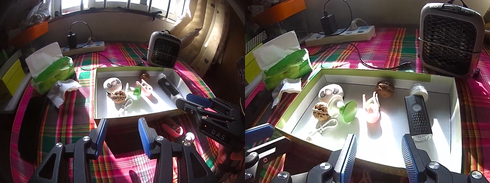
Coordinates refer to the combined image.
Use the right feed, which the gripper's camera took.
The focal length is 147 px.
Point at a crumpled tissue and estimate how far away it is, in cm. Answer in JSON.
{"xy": [286, 90], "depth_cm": 25.4}
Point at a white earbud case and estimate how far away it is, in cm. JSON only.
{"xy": [330, 92], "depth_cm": 23.0}
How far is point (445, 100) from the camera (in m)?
0.213
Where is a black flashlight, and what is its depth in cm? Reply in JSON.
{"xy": [418, 116], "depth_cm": 17.3}
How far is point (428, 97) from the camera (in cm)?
22.1
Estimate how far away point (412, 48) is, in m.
0.350
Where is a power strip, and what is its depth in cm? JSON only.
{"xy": [340, 36], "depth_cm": 42.1}
